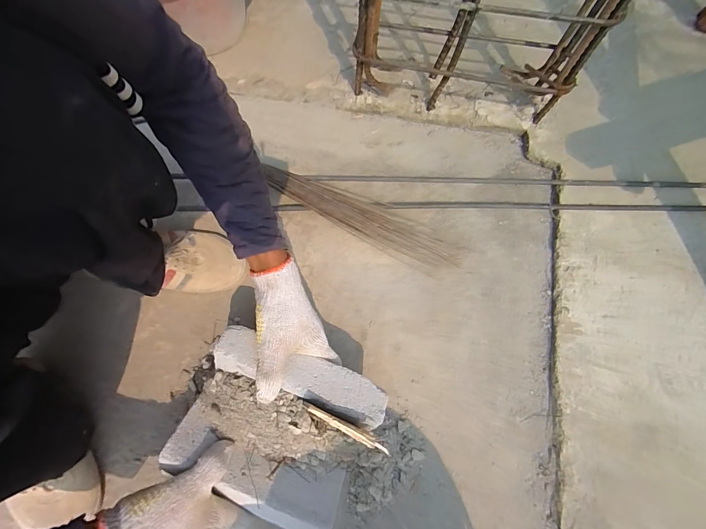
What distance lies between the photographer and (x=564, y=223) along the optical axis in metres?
0.54

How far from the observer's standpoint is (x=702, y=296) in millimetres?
513

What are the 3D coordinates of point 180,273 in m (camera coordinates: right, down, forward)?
(-0.249, 0.013, 0.490)

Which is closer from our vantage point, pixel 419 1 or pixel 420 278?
pixel 420 278

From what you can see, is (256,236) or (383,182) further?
(383,182)

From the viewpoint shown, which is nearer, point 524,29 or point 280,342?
point 280,342

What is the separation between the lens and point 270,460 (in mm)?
376

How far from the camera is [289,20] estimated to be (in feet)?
2.25

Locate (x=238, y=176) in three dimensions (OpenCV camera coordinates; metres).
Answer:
(-0.111, -0.085, 0.328)

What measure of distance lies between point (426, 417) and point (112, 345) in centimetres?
47.4

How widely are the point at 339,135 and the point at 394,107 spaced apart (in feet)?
0.36

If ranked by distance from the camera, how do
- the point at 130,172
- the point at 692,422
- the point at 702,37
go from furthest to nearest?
the point at 702,37
the point at 692,422
the point at 130,172

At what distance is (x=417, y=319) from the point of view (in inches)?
20.16

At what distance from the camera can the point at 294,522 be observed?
0.36 m

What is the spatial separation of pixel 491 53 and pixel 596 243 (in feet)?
1.35

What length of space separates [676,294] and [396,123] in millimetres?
518

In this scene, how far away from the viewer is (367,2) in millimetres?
457

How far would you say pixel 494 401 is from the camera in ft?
1.58

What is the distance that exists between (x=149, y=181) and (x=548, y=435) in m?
0.56

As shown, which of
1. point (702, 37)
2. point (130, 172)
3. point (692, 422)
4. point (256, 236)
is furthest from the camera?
point (702, 37)

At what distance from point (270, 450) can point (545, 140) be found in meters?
0.63

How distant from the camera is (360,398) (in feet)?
1.23

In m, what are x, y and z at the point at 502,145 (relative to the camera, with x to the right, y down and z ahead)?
(0.265, -0.211, 0.603)
